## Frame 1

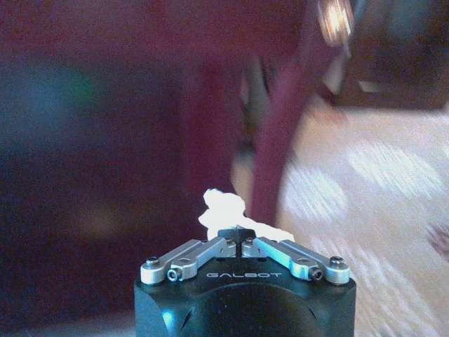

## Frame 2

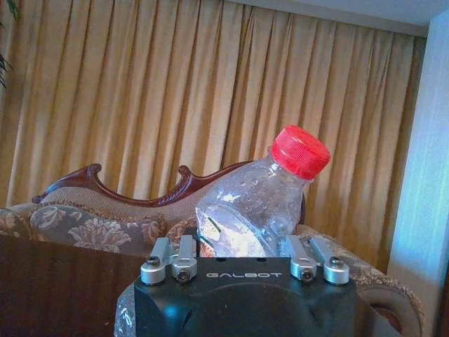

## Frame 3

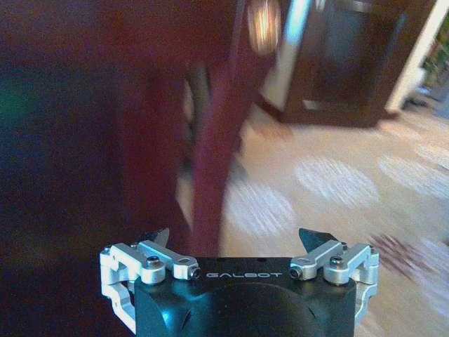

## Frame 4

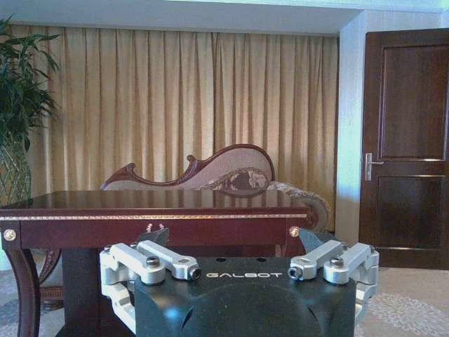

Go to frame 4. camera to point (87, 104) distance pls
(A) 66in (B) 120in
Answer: B
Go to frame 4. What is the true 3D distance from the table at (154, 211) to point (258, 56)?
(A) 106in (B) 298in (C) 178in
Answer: A
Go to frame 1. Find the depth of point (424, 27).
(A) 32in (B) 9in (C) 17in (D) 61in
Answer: D
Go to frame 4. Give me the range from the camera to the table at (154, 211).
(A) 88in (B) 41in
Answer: B
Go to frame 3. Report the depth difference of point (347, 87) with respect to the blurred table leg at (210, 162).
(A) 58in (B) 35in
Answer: A
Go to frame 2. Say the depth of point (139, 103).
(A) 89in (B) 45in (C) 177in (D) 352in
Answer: A
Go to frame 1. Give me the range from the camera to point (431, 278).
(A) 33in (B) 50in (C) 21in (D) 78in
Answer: A
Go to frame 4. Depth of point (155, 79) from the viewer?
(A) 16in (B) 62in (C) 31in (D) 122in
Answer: D
